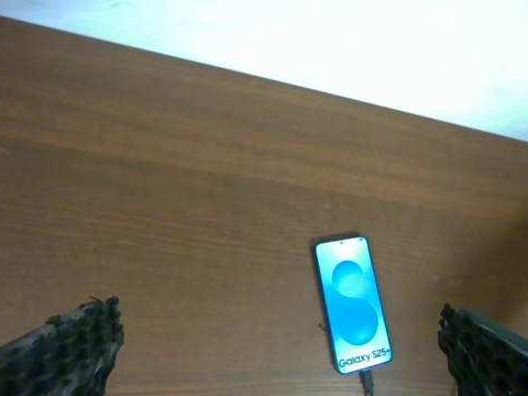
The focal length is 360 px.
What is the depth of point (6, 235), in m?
0.366
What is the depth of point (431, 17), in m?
0.377
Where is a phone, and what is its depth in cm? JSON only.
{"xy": [359, 336], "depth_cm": 43.6}
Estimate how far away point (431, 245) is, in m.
0.510
